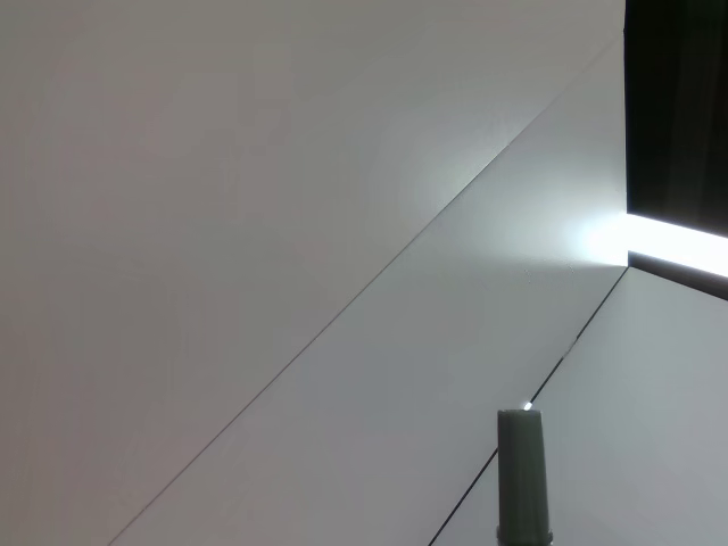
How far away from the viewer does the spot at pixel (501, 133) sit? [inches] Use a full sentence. The range from the camera to the spot at pixel (501, 133) is 29.6 inches.
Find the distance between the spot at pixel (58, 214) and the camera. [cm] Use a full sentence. From where the picture was taken, the spot at pixel (58, 214) is about 40.5 centimeters away.
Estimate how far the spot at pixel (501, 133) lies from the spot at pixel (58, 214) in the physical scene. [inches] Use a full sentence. The distance from the spot at pixel (58, 214) to the spot at pixel (501, 133) is 19.4 inches.
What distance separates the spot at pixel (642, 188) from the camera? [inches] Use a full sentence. The camera is separated from the spot at pixel (642, 188) by 140.3 inches.
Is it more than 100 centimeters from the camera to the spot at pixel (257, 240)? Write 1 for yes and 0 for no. 0
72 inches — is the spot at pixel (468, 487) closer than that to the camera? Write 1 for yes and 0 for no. 1
